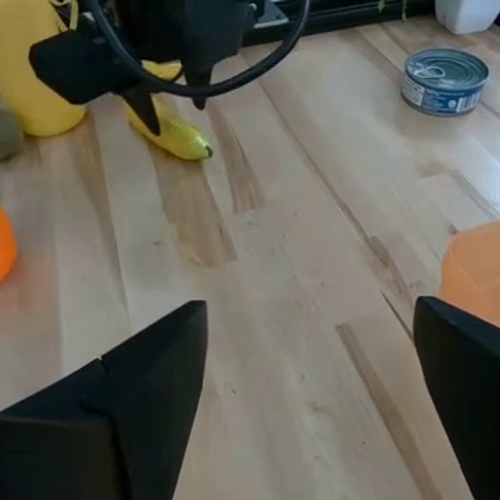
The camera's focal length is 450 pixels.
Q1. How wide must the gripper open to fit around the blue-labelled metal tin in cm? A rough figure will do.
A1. about 8 cm

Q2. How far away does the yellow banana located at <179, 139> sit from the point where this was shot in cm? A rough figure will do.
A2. about 42 cm

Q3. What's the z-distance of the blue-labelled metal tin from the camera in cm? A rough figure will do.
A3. about 47 cm

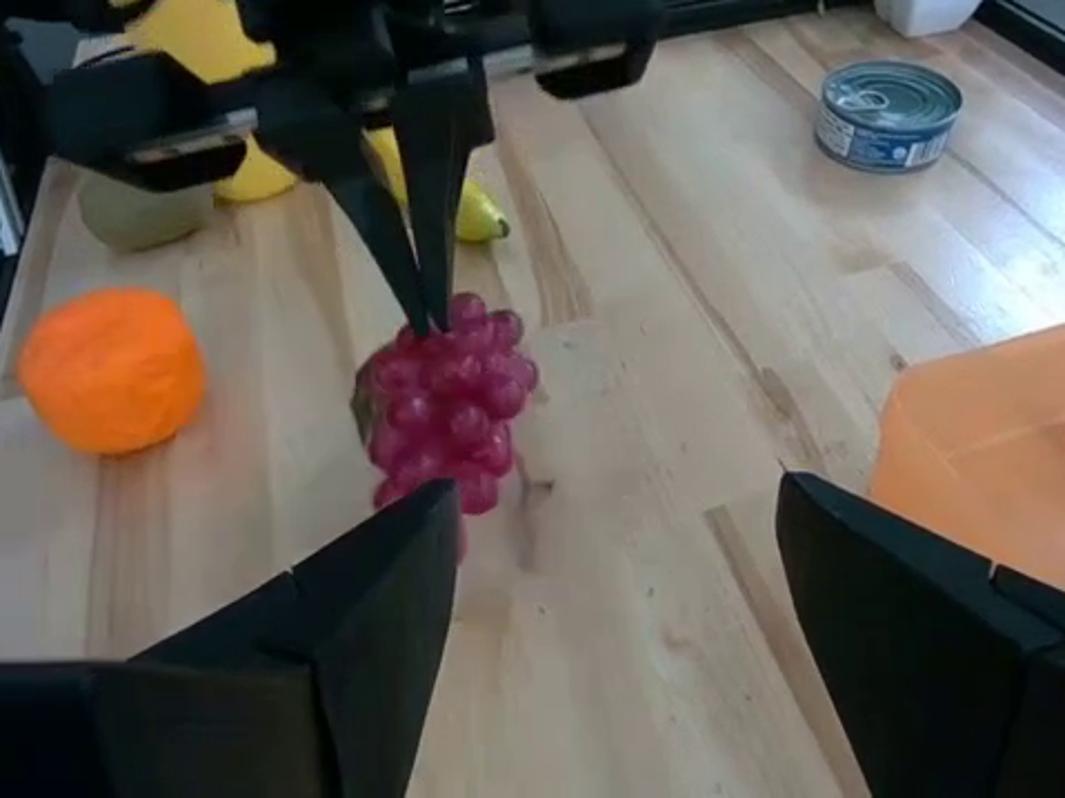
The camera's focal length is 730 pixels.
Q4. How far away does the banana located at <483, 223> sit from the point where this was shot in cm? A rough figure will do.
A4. about 42 cm

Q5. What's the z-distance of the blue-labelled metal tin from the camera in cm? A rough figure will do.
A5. about 46 cm

